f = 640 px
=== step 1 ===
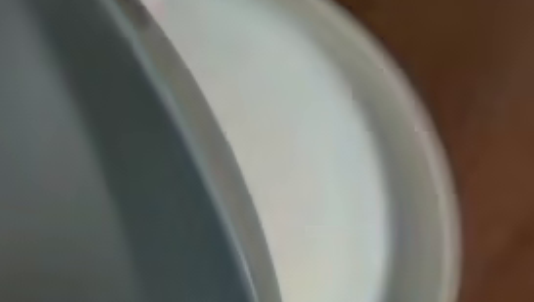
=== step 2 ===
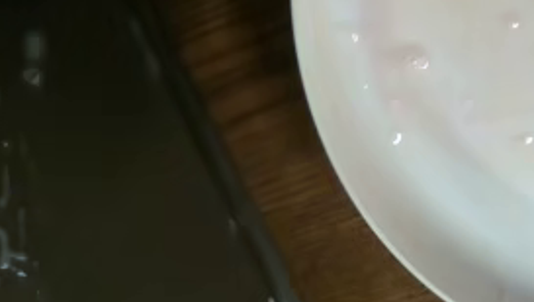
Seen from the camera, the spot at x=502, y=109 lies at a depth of 16.8cm.
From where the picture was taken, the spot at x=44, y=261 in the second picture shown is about 21.4cm away.
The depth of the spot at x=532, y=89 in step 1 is 19.3cm.
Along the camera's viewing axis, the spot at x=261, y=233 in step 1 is 20.1cm out.
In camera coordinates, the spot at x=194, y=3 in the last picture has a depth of 18.1cm.
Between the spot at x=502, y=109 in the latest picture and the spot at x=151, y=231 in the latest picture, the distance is 11.2cm.
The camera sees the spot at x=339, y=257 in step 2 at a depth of 19.3cm.
